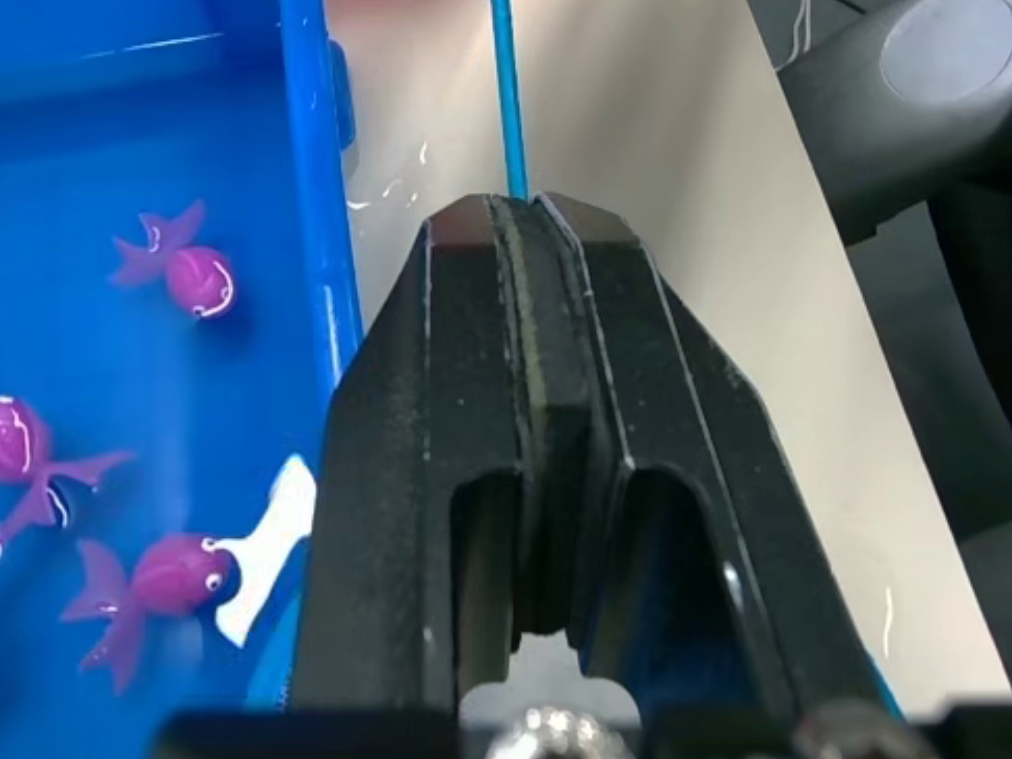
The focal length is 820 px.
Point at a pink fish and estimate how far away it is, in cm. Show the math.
Location: (181, 568)
Edge pixels: (82, 542), (159, 615)
Span in pixels = √((159 - 82)² + (615 - 542)²) = 106 px
Actual span ≈ 2.5 cm
Depth = focal length × actual span / span in pixels = 820 × 2.5 / 106 = 19.3 cm
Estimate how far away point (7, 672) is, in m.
0.174
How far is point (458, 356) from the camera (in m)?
0.062
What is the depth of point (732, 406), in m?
0.061
